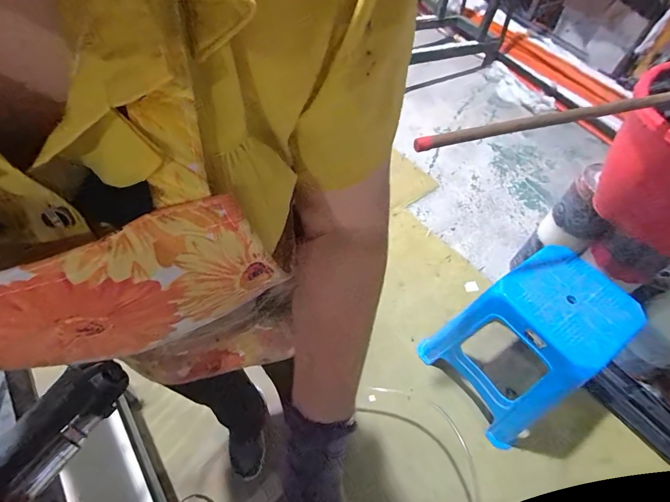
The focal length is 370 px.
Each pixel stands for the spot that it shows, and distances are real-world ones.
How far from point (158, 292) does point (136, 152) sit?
0.070 metres

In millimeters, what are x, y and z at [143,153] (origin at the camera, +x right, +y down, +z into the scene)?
(-74, -38, 138)

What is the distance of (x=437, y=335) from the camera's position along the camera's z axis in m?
1.198

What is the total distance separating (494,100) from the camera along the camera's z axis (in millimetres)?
2162

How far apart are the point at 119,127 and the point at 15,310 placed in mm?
91

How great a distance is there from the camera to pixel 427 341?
4.058ft

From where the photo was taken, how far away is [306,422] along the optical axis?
0.317 meters

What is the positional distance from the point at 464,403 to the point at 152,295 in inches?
46.79

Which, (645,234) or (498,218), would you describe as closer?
(645,234)

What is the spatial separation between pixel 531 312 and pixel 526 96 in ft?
6.014

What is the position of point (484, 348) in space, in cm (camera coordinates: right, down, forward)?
(50.0, 32.4, 123.4)

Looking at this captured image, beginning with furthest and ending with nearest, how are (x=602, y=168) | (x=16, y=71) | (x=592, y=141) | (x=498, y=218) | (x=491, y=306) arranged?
1. (x=592, y=141)
2. (x=498, y=218)
3. (x=602, y=168)
4. (x=491, y=306)
5. (x=16, y=71)

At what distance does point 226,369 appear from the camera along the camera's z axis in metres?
0.628

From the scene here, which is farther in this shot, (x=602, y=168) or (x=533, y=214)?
(x=533, y=214)

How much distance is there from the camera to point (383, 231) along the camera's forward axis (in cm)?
31.4

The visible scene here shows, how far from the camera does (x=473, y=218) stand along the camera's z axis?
1.649m

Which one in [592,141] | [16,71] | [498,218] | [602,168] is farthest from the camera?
[592,141]

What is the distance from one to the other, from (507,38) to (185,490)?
282.6 cm

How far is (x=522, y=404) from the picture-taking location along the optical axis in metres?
0.952

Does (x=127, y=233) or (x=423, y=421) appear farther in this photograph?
(x=423, y=421)

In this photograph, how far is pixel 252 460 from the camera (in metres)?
1.011

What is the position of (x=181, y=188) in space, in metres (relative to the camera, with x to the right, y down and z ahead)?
(-0.063, -0.026, 0.149)

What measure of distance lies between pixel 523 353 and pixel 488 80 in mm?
1707
